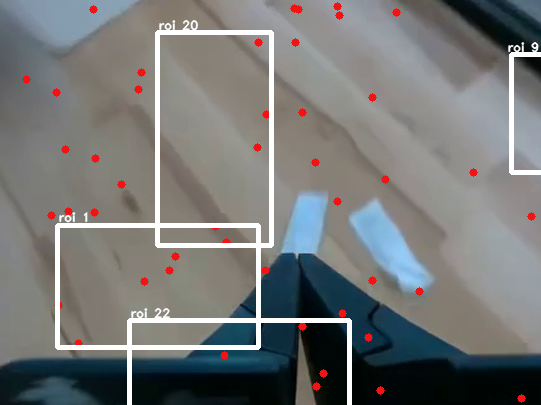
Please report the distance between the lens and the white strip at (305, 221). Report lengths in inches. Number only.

10.4

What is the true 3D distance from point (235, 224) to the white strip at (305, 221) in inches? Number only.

1.8

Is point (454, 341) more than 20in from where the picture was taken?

No

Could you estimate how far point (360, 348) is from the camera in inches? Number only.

2.4

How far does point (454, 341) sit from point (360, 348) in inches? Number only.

7.9

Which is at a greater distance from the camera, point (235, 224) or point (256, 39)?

point (256, 39)

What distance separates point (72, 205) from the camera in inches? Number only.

11.5

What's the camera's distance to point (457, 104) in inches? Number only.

11.0

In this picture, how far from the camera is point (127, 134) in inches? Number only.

12.1

